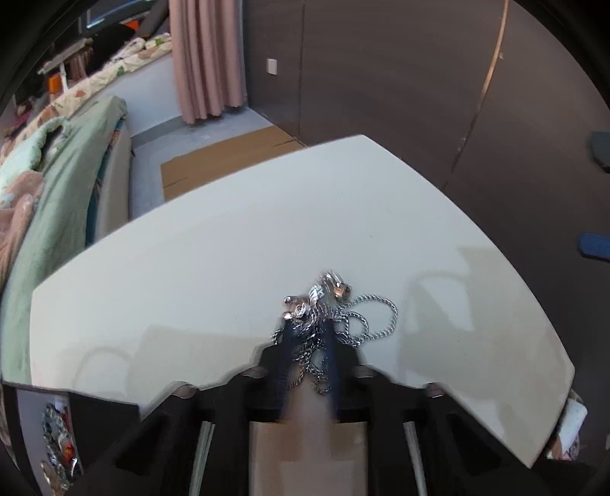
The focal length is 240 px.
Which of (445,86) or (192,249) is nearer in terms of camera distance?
(192,249)

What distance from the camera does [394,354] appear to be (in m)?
0.122

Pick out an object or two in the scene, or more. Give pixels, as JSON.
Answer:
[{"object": "silver chain necklace", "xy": [336, 317]}, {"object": "jewelry box", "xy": [57, 439]}]

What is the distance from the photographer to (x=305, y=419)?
10.3 centimetres

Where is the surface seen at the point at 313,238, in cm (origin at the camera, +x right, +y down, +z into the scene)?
(0.5, -1.9, 16.4)

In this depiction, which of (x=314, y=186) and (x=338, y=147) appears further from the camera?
(x=338, y=147)

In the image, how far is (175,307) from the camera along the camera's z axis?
0.434 feet

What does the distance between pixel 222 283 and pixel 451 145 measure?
58.2cm

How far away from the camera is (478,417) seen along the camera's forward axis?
0.094 metres

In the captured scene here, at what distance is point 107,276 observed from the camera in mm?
139

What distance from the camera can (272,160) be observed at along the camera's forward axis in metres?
0.215

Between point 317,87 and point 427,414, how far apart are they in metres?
0.995

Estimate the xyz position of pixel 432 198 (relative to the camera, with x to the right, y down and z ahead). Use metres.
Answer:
(0.117, -0.062, 0.192)

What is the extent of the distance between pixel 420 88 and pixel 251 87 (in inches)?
47.48

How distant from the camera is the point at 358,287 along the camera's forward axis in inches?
5.72

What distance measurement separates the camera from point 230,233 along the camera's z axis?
165mm

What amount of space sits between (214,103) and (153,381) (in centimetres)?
152.3

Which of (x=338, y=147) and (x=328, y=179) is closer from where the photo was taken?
(x=328, y=179)
